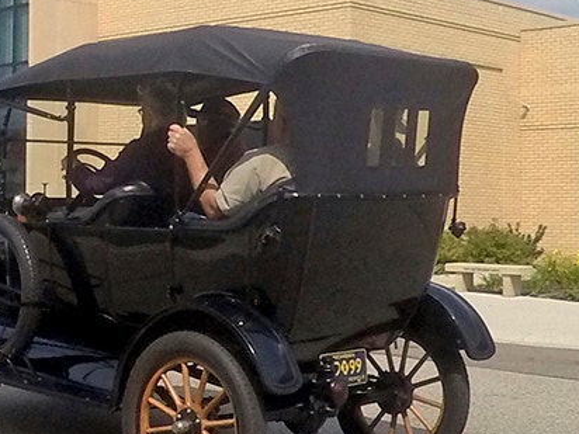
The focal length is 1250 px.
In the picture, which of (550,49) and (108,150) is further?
(550,49)

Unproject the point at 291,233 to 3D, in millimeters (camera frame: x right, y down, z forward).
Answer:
(9, 75, 5562)

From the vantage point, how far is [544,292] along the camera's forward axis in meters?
18.3

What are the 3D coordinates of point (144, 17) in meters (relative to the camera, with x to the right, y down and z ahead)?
(-2.96, -4.05, 25.48)

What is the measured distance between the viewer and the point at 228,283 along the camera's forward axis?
5767mm

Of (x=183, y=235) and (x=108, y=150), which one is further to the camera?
(x=108, y=150)

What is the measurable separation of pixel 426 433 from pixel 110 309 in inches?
72.6

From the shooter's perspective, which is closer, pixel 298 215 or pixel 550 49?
pixel 298 215

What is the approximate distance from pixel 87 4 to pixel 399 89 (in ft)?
72.1

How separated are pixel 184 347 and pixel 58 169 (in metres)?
2.44

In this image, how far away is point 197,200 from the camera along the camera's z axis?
5.93 meters

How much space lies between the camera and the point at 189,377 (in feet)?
18.4

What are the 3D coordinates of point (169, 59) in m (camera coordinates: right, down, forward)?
(-0.58, -0.75, 6.02)

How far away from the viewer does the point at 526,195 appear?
79.9 ft

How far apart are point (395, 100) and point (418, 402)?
73.7 inches

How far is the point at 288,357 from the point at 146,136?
1.68 meters

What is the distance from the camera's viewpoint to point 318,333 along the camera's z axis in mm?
5832

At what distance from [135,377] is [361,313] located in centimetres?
112

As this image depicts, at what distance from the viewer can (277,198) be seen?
5.51m

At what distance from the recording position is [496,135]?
23867 mm

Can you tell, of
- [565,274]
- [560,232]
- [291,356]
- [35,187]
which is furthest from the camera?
[560,232]

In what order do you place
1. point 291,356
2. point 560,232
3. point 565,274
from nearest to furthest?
point 291,356, point 565,274, point 560,232

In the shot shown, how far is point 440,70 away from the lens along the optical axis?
618 centimetres
